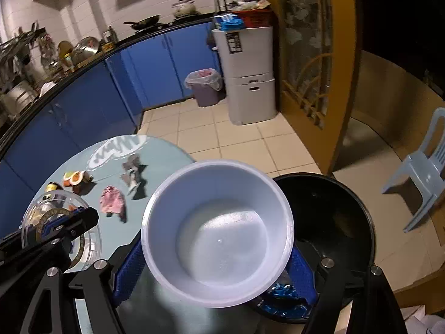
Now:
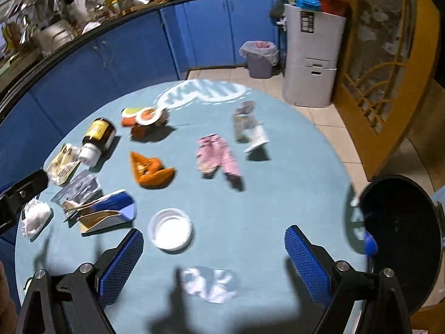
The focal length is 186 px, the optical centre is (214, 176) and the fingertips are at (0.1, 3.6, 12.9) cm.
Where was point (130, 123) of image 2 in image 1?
[68, 185]
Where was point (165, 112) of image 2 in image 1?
[85, 173]
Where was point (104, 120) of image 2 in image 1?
[54, 183]
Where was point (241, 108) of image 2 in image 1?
[126, 162]
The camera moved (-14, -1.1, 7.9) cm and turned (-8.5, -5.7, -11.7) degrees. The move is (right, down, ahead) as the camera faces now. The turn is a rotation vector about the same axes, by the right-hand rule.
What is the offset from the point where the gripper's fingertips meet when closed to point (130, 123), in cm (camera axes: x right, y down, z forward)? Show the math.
Match in image 1: (68, 185)
Lens distortion: too large to triangulate
Estimated depth ≈ 22.7 cm
Right of the camera ≈ -11.3 cm
Down from the camera ≈ -7.1 cm
From the fingertips = (right, down, depth) - fingertips = (-11.3, -7.1, 22.7) - (0.1, 3.6, 12.9) = (-11.4, -10.7, 9.8) cm
Between the fingers? no
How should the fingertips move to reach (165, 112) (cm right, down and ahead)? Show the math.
Match in image 1: (85, 173)
Lens distortion: too large to triangulate
Estimated depth ≈ 23.1 cm
Right of the camera ≈ -6.6 cm
Down from the camera ≈ -8.5 cm
From the fingertips = (right, down, depth) - fingertips = (-6.6, -8.5, 23.1) - (0.1, 3.6, 12.9) = (-6.7, -12.1, 10.2) cm
Between the fingers? no
